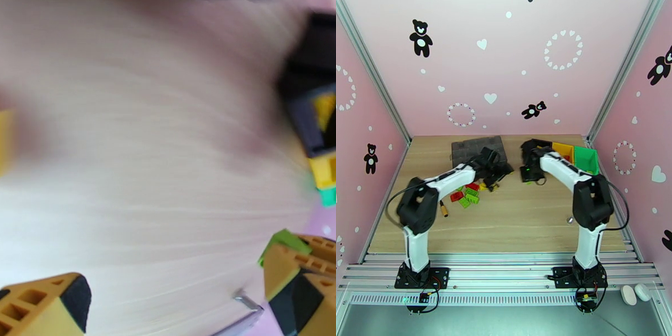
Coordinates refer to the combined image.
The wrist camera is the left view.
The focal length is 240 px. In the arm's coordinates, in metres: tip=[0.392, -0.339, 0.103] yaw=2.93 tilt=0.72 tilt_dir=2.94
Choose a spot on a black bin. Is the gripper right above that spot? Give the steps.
Black bin: at (331, 38)
Spot straight below the gripper: (101, 199)
Error right in the picture ~ 0.238 m
Error up in the picture ~ 0.129 m
Picture right, in the arm's axes = (cos(yaw), sin(yaw)) = (cos(2.93), sin(2.93)) = (-0.978, 0.210)
Picture up, in the arm's axes = (-sin(yaw), cos(yaw)) = (-0.210, -0.978)
Move = error right * picture right + error up * picture up = 0.238 * (-0.978, 0.210) + 0.129 * (-0.210, -0.978) = (-0.260, -0.076) m
Target = tip + move = (0.392, -0.339) + (-0.260, -0.076) = (0.132, -0.415) m
Length of the move = sqrt((-0.260)**2 + (-0.076)**2) = 0.271 m
Lined up (within 0.02 m)? 0.271 >= 0.02, so no
